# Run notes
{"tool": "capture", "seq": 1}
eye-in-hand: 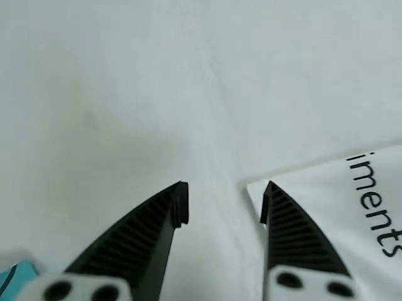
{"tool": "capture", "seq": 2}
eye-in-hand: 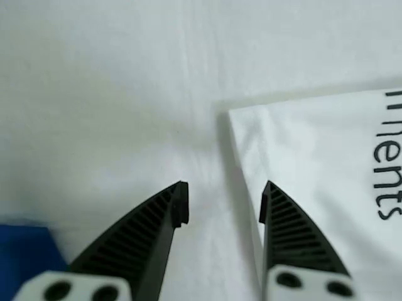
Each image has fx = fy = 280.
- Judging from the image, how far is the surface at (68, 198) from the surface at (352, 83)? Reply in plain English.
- Between the surface at (68, 198) and the surface at (352, 83), the distance is 6.4 inches.
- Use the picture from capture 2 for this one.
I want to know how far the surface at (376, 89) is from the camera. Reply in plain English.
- The surface at (376, 89) has a depth from the camera of 5.3 inches.
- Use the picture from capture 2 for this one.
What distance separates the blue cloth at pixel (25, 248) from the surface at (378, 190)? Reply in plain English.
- In the real scene, the blue cloth at pixel (25, 248) and the surface at (378, 190) are separated by 7.9 inches, point to point.
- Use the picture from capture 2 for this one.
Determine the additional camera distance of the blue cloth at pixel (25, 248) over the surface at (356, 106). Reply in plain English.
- Relative to the surface at (356, 106), the blue cloth at pixel (25, 248) is further back by 1.1 inches.
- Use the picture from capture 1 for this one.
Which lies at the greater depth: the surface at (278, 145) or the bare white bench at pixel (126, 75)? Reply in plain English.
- Between the surface at (278, 145) and the bare white bench at pixel (126, 75), the greater distance from the camera belongs to the bare white bench at pixel (126, 75).
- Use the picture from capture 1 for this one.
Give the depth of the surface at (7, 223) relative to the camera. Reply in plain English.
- Along the camera's viewing axis, the surface at (7, 223) is 11.0 inches out.
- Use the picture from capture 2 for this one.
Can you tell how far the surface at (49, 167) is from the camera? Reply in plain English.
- The camera is separated from the surface at (49, 167) by 6.1 inches.
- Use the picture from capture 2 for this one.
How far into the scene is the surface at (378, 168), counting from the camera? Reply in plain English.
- Measured from the camera, the surface at (378, 168) is 5.9 inches away.
